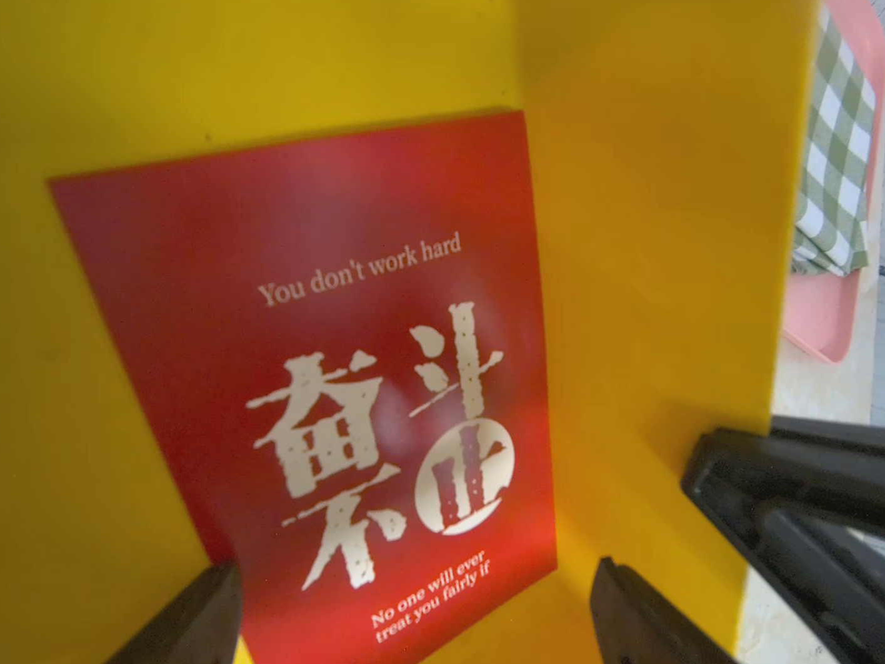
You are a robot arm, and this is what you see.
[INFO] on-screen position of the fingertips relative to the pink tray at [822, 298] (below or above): below
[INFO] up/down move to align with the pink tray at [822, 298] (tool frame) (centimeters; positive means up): -4.0
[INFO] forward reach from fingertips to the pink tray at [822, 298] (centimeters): 26.2
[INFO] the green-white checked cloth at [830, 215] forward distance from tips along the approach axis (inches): 10.4
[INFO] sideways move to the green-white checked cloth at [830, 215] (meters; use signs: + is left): -0.325
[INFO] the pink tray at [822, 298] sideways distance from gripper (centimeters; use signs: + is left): -34.6
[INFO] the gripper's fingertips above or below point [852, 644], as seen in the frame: above
